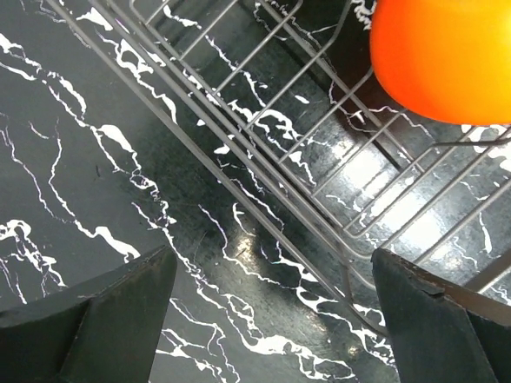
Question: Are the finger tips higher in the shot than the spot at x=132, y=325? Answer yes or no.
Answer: Yes.

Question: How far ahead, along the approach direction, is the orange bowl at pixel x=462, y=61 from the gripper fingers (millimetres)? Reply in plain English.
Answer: Moving straight along its axis, the tool tip reaches the level of the orange bowl at pixel x=462, y=61 after 42 mm.

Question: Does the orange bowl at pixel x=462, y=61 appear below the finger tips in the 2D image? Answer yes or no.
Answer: No.

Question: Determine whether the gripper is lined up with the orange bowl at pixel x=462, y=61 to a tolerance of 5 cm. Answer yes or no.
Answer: No.

